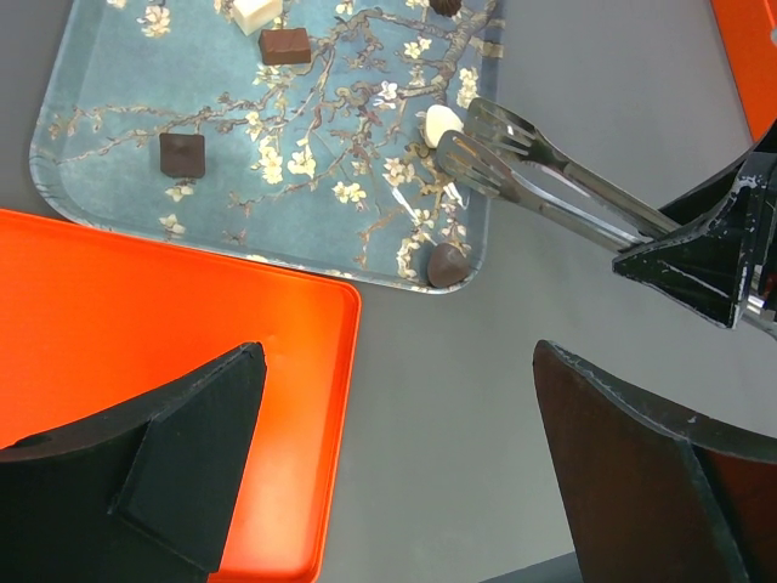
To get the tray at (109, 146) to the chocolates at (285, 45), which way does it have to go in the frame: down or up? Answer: up
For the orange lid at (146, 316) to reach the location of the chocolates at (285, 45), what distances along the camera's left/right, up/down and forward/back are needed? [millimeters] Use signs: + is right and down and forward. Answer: [+79, -194, +42]
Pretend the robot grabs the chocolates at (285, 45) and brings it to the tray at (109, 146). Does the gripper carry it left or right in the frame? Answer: left
